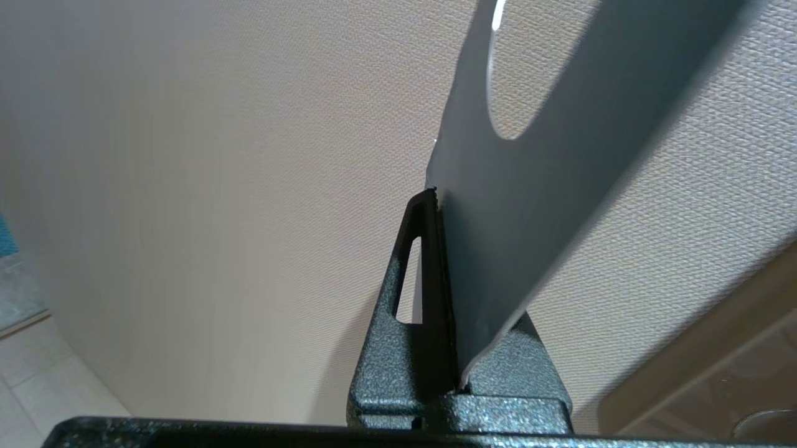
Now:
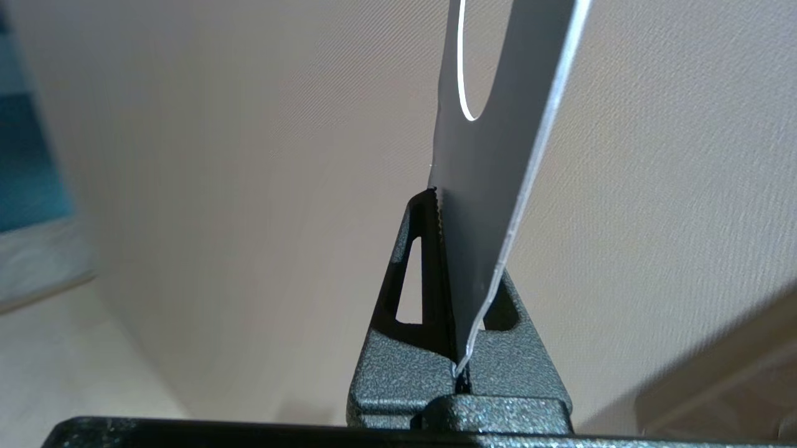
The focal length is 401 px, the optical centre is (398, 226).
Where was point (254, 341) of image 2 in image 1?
[220, 372]
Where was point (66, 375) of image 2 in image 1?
[25, 422]
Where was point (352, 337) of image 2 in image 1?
[314, 364]
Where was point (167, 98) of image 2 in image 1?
[100, 127]
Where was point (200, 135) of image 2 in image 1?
[139, 164]
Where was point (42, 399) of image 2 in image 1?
out of view
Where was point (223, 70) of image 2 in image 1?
[153, 96]
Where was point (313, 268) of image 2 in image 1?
[267, 296]
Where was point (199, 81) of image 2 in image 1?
[130, 109]
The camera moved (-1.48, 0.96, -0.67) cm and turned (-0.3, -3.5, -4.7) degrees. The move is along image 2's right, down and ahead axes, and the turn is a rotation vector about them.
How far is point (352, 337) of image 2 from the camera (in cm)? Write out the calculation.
In image 1: (314, 364)
Lens distortion: small
Without the rotation = (314, 364) rotated by (0.3, 3.5, 4.7) degrees = (329, 354)
Shift in x = 329 − 352 = -23 px
Pixels from centre = 329 − 398 = -69 px
Depth = (focal length × move right − pixels from centre × move ahead) / shift = (401 × (-1.48) − (-69) × (-0.67)) / (-23) = (-593.48 − 46.23) / (-23) = -639.71 / (-23) = 27.8 cm
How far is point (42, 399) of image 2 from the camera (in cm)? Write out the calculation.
In image 1: out of view, so can't triangulate
Depth ≈ 85.4 cm
